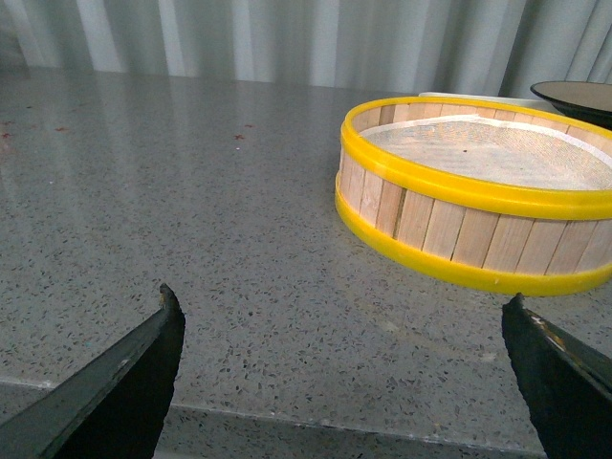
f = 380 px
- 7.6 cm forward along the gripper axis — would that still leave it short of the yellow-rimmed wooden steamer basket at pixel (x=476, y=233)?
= yes
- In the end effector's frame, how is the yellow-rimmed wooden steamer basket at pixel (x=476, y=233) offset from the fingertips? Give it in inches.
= 3.4 to the right; 1.4 down; 4.2 forward
